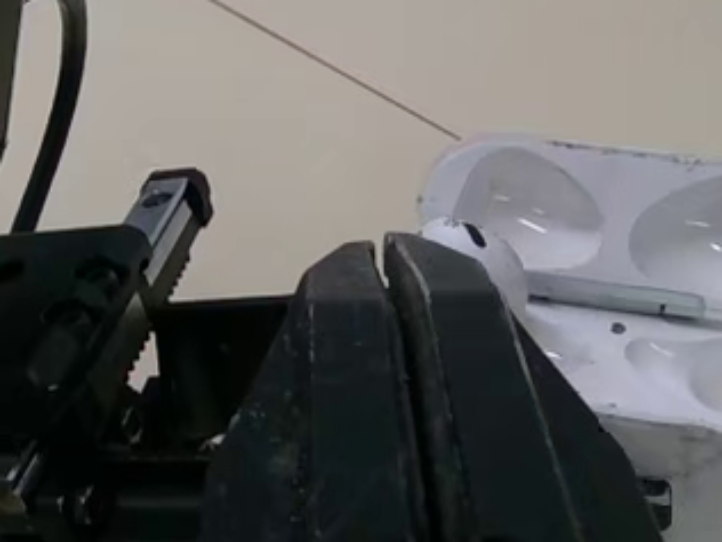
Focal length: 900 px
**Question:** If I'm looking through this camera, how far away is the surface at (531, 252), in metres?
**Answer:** 0.114 m

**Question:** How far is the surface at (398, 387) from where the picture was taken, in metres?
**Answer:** 0.070 m

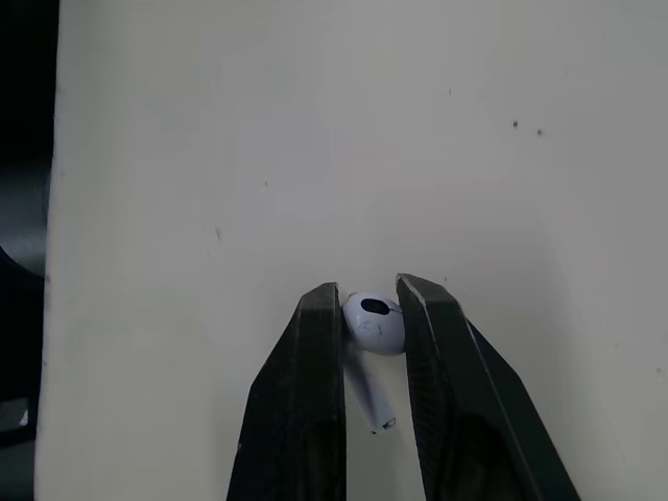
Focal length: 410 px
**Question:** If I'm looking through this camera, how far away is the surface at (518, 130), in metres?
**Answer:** 0.119 m

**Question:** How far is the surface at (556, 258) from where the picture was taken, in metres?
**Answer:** 0.111 m

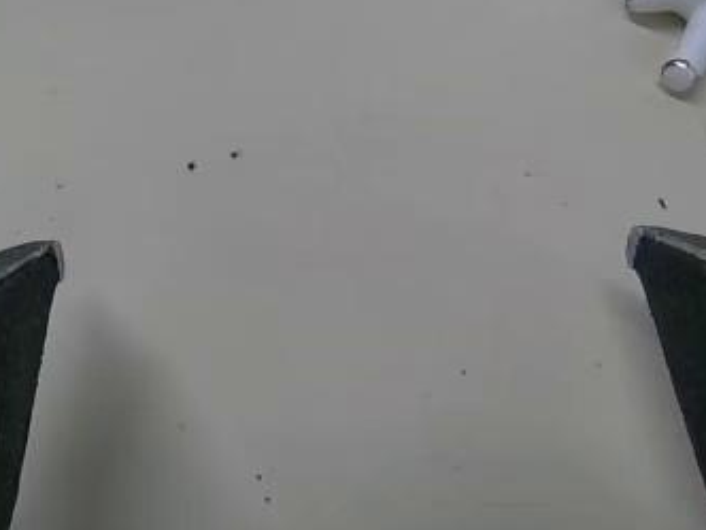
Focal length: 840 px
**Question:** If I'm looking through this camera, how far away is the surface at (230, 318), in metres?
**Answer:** 0.115 m

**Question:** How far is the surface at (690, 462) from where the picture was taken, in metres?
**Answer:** 0.104 m

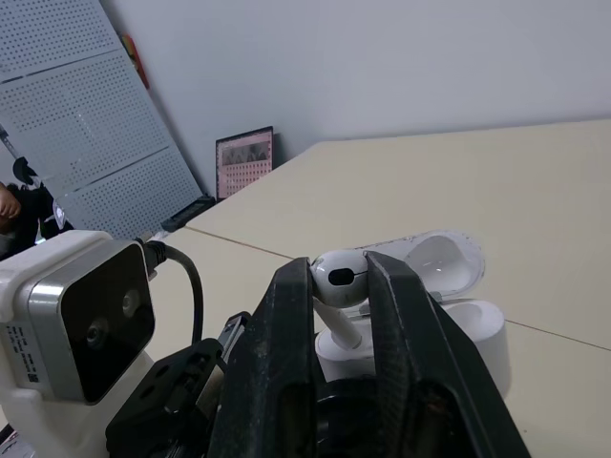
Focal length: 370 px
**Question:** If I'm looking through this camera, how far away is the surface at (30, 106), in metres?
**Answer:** 1.059 m

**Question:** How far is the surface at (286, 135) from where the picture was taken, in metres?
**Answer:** 0.922 m

